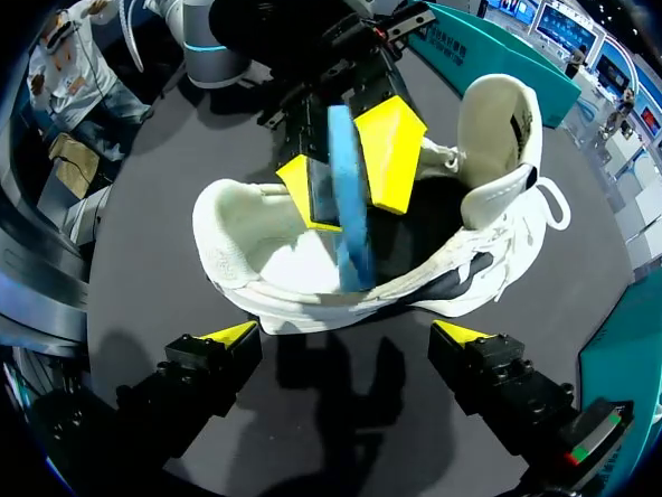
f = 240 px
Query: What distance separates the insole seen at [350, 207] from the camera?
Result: 97 millimetres.
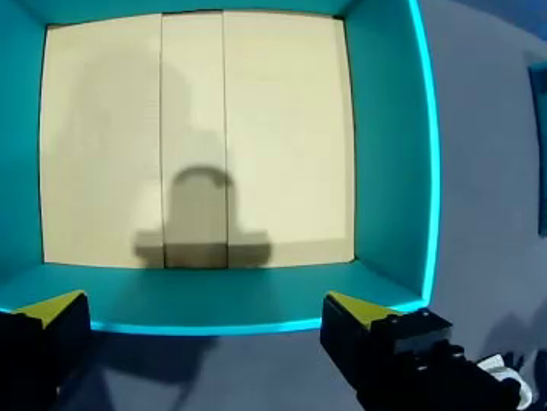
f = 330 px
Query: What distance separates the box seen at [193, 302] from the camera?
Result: 240 millimetres.
